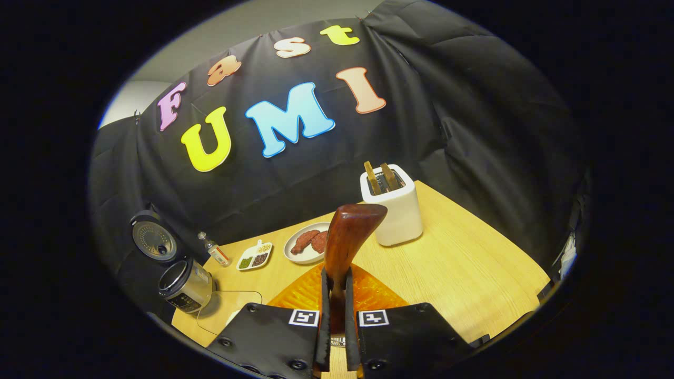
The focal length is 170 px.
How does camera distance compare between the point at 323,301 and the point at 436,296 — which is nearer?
the point at 323,301

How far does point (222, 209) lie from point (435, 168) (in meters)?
1.144

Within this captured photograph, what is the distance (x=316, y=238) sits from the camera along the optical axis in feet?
1.765

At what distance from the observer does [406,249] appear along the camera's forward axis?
0.363 metres

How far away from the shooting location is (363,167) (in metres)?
0.797

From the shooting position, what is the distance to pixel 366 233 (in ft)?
0.319

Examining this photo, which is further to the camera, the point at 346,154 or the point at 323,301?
the point at 346,154

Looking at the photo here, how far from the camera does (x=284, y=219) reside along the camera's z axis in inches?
32.43

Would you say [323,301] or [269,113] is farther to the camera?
[269,113]

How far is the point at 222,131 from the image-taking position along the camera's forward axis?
63.8cm

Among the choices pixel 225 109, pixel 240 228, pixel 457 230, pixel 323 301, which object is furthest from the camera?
pixel 240 228

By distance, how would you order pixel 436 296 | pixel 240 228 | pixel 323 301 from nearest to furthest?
pixel 323 301 < pixel 436 296 < pixel 240 228

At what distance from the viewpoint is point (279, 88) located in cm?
63.9

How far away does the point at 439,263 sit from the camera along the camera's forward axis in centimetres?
27.6

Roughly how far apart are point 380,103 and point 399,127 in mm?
170

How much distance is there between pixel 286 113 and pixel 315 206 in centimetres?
52.3

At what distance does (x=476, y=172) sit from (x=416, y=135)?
14.34 inches

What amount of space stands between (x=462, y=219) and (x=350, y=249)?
15.86 inches

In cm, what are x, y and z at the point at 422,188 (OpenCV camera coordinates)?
(31.2, -1.6, 57.7)

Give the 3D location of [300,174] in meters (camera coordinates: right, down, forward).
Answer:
(-0.175, -0.094, 0.770)

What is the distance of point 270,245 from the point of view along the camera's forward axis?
0.607 metres

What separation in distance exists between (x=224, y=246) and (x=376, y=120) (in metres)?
1.145

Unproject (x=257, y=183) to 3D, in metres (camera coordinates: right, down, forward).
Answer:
(-0.394, -0.047, 0.754)
